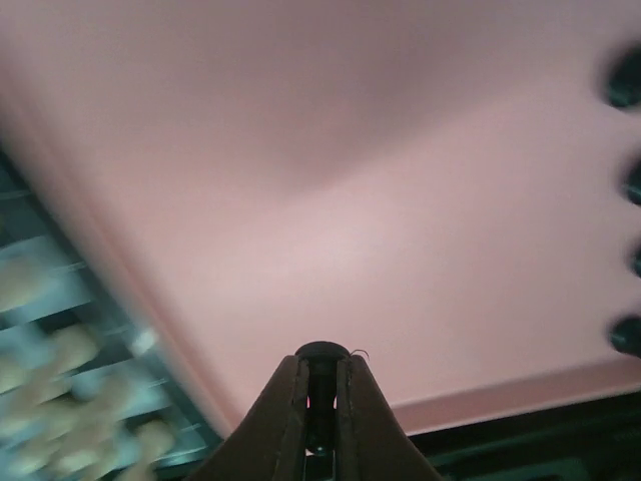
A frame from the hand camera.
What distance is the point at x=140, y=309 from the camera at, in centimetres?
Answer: 16.3
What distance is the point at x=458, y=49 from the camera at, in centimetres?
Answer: 12.1
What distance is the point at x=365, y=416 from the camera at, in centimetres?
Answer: 6.4
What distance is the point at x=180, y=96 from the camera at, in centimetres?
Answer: 13.0
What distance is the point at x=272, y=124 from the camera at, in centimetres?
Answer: 13.4
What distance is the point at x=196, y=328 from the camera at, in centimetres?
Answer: 17.4
